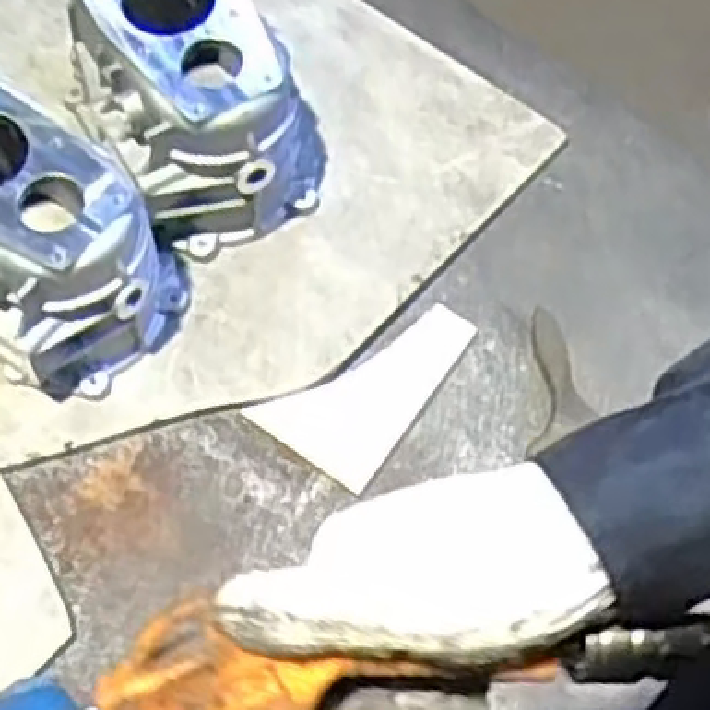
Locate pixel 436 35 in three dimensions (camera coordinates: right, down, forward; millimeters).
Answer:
(77, -308, 1171)

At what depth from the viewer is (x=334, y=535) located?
1.189ft

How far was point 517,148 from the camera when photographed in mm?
1109

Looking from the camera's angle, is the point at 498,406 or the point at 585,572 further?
the point at 498,406

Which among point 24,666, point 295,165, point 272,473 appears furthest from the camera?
point 295,165

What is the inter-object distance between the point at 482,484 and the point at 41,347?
23.64 inches

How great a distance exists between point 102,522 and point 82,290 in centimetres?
18.7

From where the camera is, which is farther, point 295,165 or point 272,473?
point 295,165

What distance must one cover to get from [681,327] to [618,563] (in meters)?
0.661

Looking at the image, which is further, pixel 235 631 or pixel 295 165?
pixel 295 165

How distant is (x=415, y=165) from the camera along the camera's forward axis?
110.0 centimetres

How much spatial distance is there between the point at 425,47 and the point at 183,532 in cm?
53.4

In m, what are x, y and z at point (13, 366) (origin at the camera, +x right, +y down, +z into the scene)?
(-0.279, 0.009, 0.960)

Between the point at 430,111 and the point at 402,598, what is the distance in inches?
33.02

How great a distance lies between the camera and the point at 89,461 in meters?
0.959

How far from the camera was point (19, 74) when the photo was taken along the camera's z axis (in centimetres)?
114.5

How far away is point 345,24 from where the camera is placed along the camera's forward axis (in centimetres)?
116.8

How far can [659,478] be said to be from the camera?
0.344 meters

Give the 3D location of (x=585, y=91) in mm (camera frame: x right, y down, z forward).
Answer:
(219, -252, 1171)

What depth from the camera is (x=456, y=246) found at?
106.1 centimetres

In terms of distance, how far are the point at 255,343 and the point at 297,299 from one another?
0.054 m

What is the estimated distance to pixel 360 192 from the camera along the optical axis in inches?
42.55

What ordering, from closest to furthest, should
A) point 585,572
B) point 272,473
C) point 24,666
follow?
point 585,572
point 24,666
point 272,473
